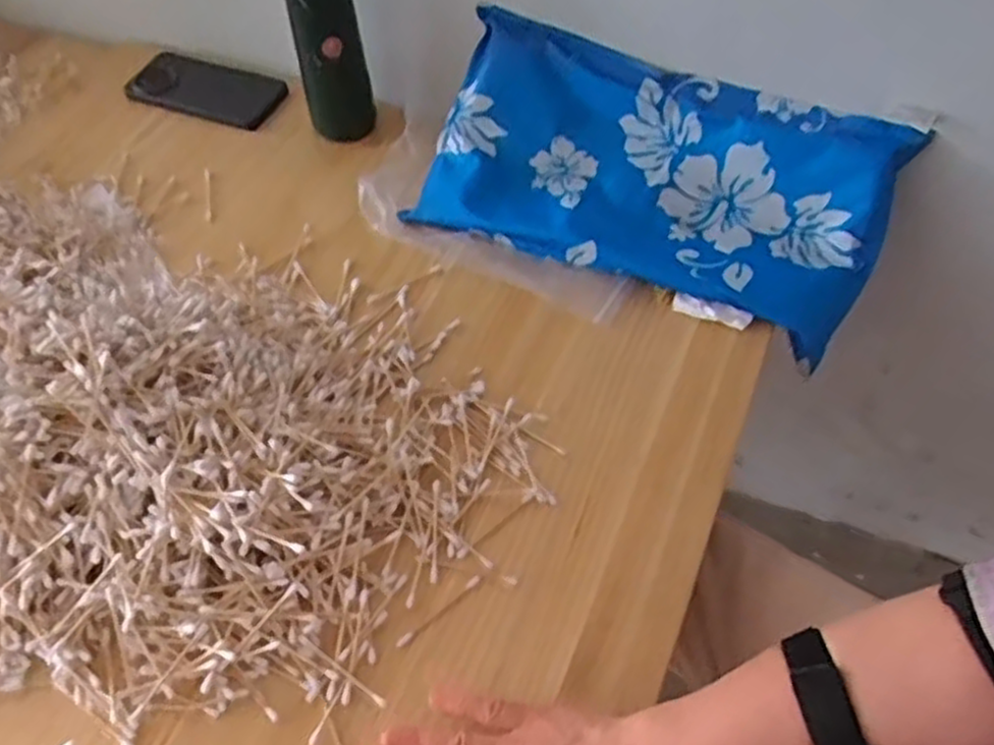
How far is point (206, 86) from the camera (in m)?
0.73
